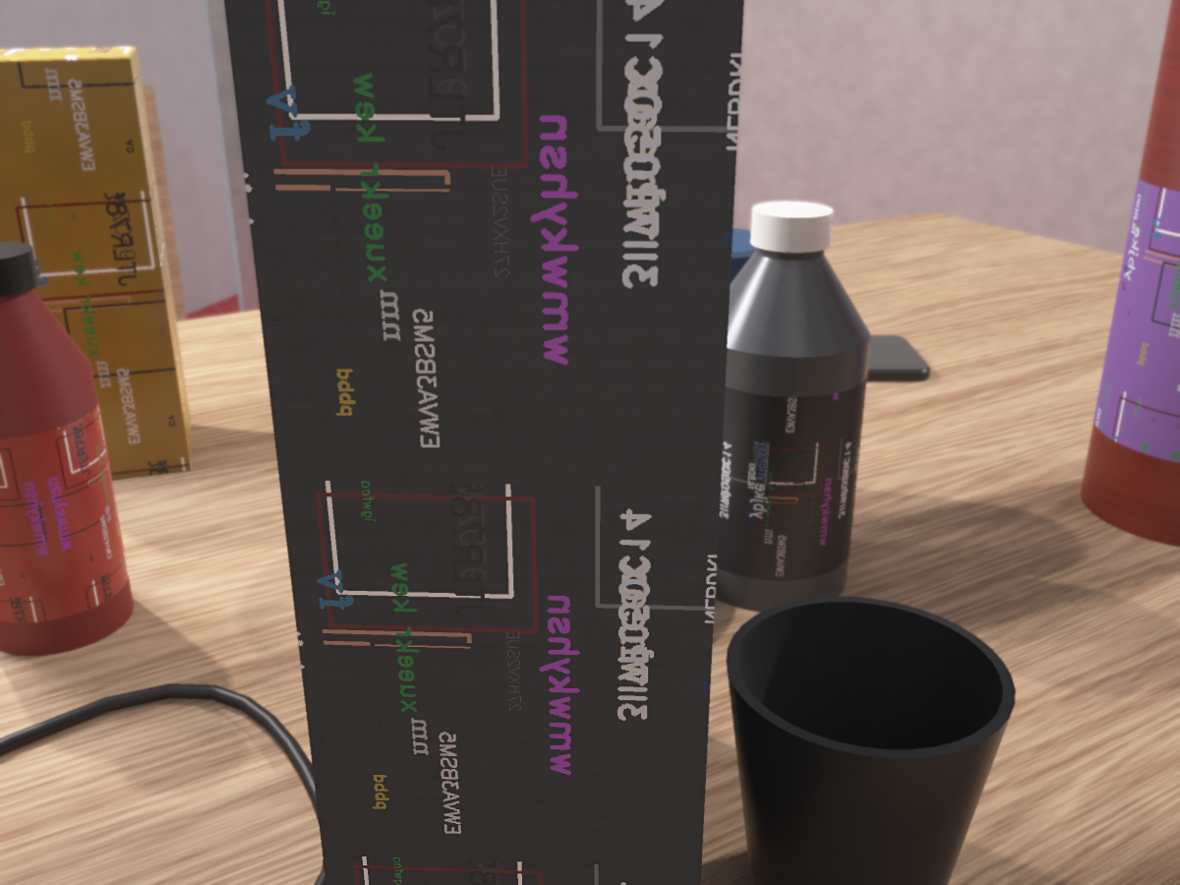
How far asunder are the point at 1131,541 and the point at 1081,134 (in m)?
3.550

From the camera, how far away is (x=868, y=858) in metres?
0.277

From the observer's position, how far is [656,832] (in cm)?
17.1

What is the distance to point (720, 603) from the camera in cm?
46.8

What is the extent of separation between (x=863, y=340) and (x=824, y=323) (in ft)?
0.067

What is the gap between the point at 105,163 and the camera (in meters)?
0.523

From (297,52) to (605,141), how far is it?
37mm

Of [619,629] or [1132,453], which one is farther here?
[1132,453]

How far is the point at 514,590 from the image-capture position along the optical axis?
0.156 meters

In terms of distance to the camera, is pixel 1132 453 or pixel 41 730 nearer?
pixel 41 730

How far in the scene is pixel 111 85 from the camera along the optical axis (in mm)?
512

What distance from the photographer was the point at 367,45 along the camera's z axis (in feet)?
0.425

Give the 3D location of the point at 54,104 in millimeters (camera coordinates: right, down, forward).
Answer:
(-239, -151, 508)

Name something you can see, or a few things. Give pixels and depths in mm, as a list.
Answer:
- box (97, 238): 534 mm
- bottle (790, 416): 427 mm

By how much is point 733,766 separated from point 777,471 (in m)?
0.117

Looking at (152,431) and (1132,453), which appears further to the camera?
(152,431)

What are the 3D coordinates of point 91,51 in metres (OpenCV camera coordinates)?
(-0.236, -0.185, 0.539)

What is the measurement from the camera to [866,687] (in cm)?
32.8
